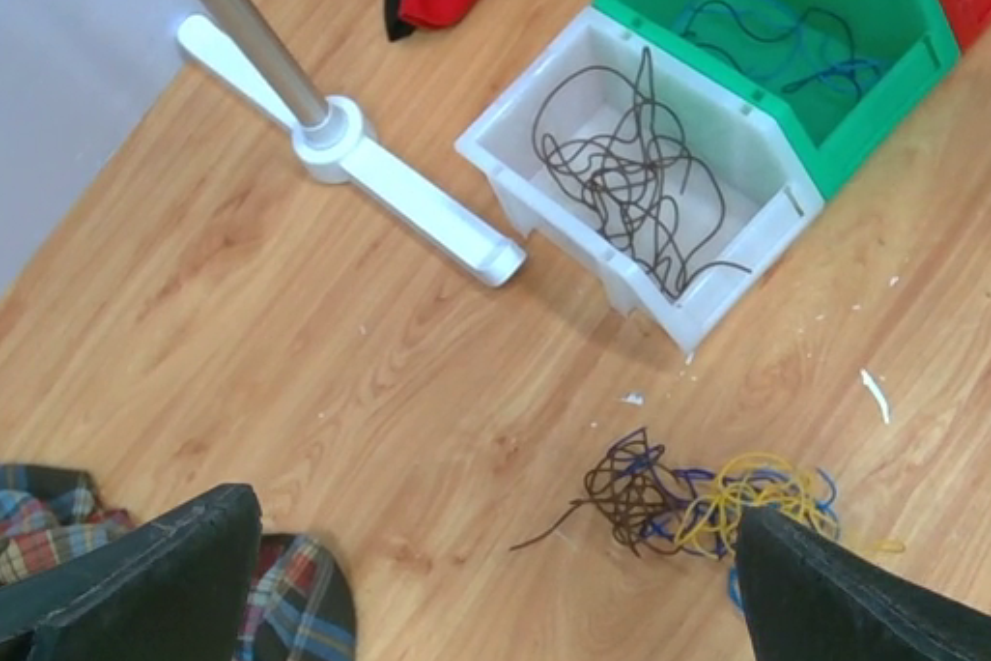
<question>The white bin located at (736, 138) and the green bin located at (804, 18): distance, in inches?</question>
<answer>They're about 5.3 inches apart.</answer>
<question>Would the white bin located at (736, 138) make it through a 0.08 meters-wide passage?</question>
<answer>No.</answer>
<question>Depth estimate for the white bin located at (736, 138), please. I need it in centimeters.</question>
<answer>About 47.6 centimeters from the camera.</answer>
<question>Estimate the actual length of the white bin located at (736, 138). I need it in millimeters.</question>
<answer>My estimate is 183 millimeters.</answer>
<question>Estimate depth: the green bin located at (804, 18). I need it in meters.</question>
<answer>Its depth is about 0.539 meters.</answer>
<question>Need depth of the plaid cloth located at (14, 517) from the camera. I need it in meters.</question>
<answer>Looks like 0.540 meters.</answer>
